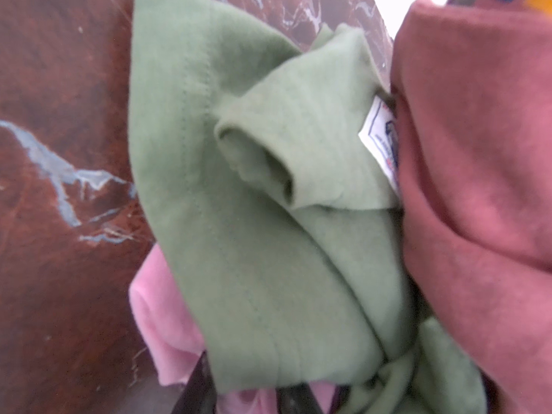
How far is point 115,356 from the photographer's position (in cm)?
8.0

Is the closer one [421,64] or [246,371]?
[246,371]

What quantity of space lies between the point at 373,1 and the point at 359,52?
144 millimetres

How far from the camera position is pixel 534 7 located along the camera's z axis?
0.230ft

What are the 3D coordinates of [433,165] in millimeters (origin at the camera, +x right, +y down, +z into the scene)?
(51, -13, 93)

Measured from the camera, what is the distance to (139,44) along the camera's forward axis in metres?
0.07

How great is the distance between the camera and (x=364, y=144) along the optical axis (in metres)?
0.10

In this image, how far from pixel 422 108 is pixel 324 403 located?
10.3 centimetres

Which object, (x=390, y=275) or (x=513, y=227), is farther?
(x=390, y=275)

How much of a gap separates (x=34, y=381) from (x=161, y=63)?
0.311 ft

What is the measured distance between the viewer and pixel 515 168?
0.246 ft

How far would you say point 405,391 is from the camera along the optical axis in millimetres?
99

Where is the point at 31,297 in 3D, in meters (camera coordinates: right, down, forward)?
(-0.070, 0.024, 0.065)

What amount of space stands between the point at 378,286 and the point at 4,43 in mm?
134

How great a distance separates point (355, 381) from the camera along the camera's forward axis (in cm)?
9.7

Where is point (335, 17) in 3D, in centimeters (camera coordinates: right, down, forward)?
(3.7, -11.7, 17.7)

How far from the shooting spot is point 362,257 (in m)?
0.10

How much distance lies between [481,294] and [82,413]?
0.12 m

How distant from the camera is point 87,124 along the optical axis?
0.246ft

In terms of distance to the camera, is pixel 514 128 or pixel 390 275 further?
pixel 390 275

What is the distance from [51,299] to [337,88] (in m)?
0.11
